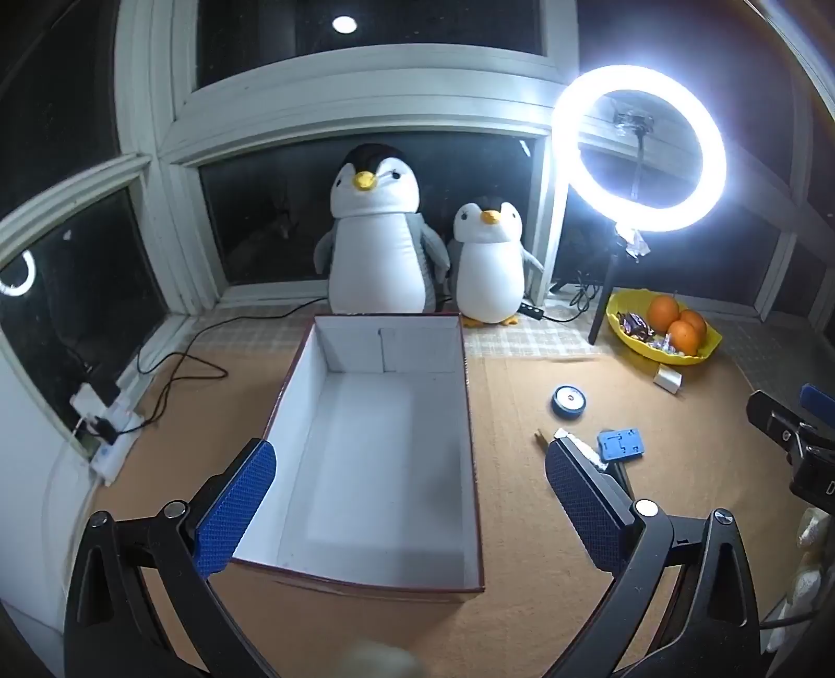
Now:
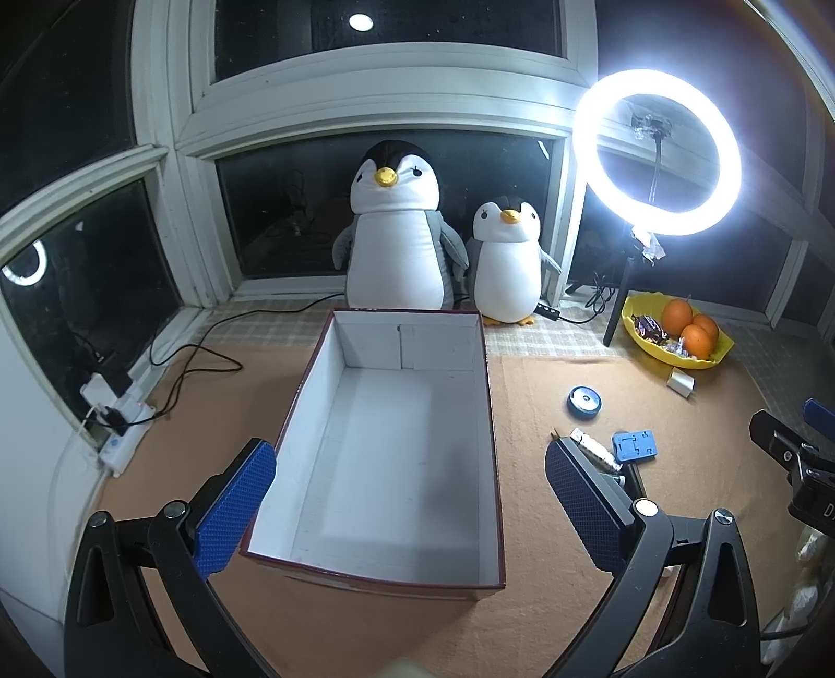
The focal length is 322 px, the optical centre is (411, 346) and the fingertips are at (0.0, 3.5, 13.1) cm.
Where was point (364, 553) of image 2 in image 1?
[348, 558]
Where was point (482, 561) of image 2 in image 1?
[466, 564]
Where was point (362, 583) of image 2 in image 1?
[348, 587]
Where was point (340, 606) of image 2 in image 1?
[327, 610]
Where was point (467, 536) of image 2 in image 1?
[451, 539]
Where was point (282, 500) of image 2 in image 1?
[267, 506]
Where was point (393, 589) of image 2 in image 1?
[379, 592]
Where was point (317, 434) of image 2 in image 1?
[300, 440]
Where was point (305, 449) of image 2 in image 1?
[288, 455]
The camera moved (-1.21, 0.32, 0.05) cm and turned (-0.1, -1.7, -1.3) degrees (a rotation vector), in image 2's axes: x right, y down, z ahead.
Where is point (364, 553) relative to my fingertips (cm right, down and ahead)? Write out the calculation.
Same point in image 1: (348, 558)
Lens distortion: too large to triangulate
Depth by eye: about 26.3 cm
Right of the camera: about -4.6 cm
Down from the camera: about 20.1 cm
Offset = (right, down, depth) - fingertips = (-4.6, 20.1, 26.3) - (0.0, 3.5, 13.1) = (-4.6, 16.6, 13.2) cm
Is that point where the fingertips would close? no
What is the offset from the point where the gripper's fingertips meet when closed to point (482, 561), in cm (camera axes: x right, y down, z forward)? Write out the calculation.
Same point in image 1: (466, 564)
Lens distortion: too large to triangulate
Depth by eye: about 23.7 cm
Right of the camera: about 6.4 cm
Down from the camera: about 19.4 cm
Offset = (right, down, depth) - fingertips = (6.4, 19.4, 23.7) - (0.0, 3.5, 13.1) = (6.4, 15.9, 10.6) cm
Is that point where the fingertips would close? no
